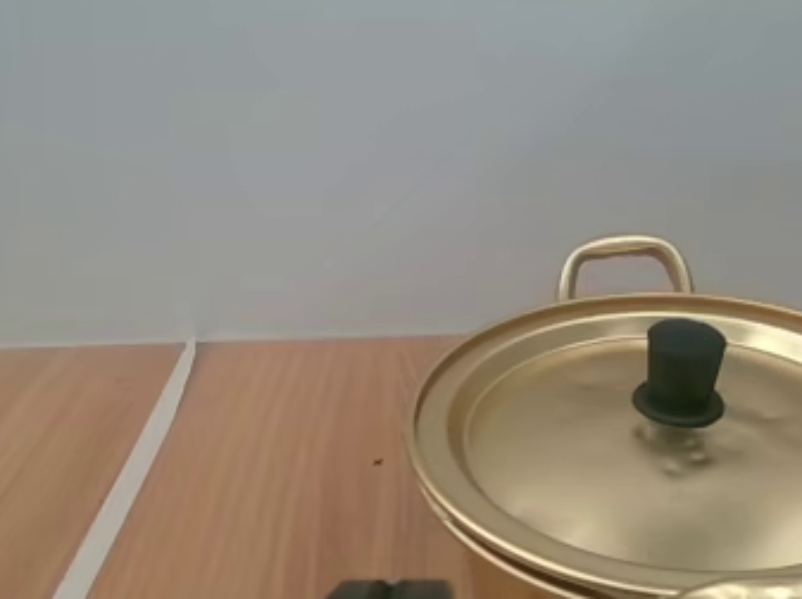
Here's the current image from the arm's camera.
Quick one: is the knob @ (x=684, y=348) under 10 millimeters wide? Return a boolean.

false

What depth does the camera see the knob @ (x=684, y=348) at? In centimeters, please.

26.9 centimeters

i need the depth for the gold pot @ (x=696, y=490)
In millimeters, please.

252 millimeters

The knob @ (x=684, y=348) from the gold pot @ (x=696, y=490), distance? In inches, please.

1.7 inches

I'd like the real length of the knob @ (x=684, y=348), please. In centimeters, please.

3.2 centimeters

